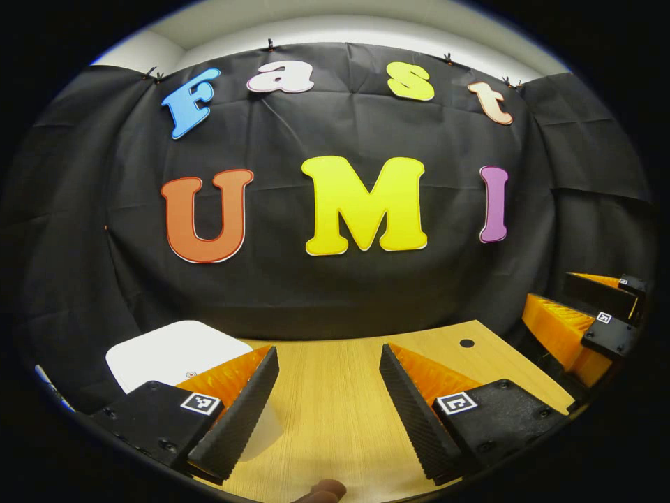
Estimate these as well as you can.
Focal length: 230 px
the light wooden worktop at (336, 398) range from camera	41.8cm
distance camera to the spot at pixel (402, 182)	59.8cm
depth order the spot at pixel (206, 178) vs the spot at pixel (455, 395) - farther	the spot at pixel (206, 178)
greater camera distance (the spot at pixel (470, 321), the spot at pixel (229, 388))	the spot at pixel (470, 321)
the spot at pixel (260, 195) to the spot at pixel (206, 178) dist	18.8cm
range to the spot at pixel (243, 308)	58.1cm
